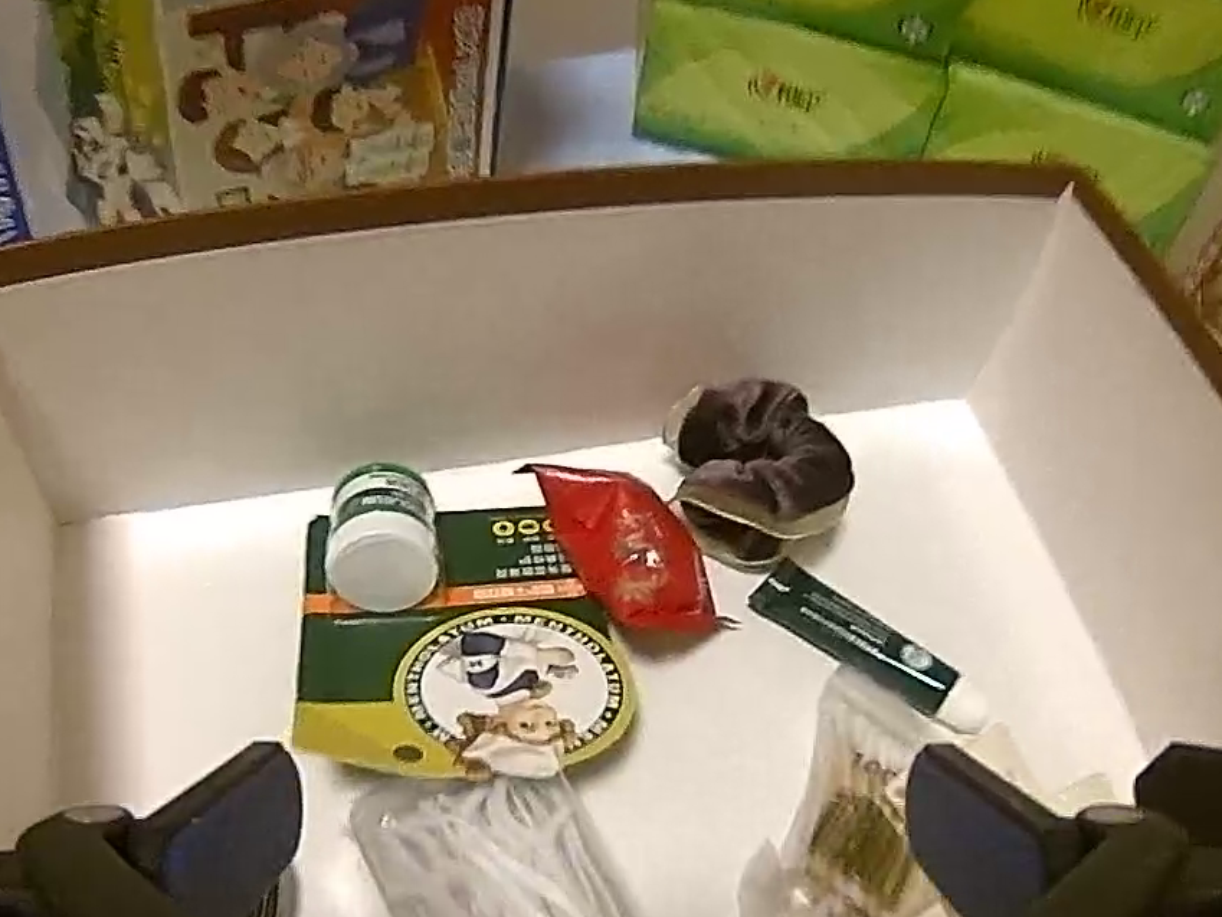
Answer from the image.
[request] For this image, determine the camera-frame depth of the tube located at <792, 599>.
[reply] 33.4 centimeters
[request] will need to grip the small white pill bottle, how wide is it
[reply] 3.0 centimeters
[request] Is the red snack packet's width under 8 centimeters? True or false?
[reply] true
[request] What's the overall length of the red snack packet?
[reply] 5.5 centimeters
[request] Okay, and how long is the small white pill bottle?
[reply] 4.3 centimeters
